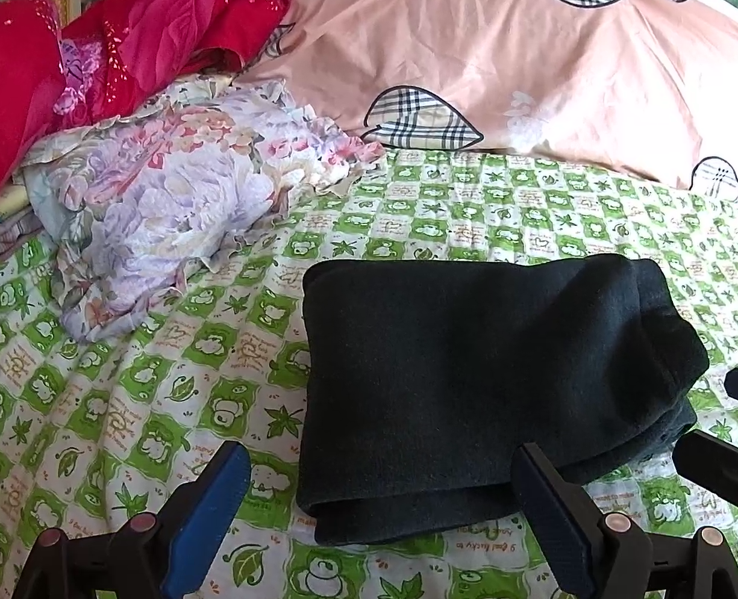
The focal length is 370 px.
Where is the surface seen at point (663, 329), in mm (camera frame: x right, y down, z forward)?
(173, 12, 168)

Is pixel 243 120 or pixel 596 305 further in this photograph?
pixel 243 120

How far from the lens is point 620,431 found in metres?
0.146

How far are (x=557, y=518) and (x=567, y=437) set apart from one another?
0.293ft

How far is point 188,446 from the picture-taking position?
19.7 centimetres

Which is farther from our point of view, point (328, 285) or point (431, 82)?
point (431, 82)

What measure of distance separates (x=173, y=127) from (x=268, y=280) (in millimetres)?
233

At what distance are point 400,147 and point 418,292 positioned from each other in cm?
40.8

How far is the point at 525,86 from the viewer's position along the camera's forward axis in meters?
0.442

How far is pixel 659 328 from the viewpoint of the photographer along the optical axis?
0.560 feet

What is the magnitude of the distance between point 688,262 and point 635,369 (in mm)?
339

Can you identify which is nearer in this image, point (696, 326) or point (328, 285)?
point (328, 285)

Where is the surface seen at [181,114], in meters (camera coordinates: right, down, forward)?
(-0.230, -0.235, 0.376)

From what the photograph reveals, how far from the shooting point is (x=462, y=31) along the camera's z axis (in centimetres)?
42.1

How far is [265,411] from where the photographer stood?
8.76 inches

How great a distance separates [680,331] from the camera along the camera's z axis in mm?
159

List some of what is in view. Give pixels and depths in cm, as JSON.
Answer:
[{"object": "pants", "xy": [484, 385], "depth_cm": 16.7}, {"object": "bed", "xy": [375, 589], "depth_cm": 13.0}]

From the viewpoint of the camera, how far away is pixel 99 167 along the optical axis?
0.290 m
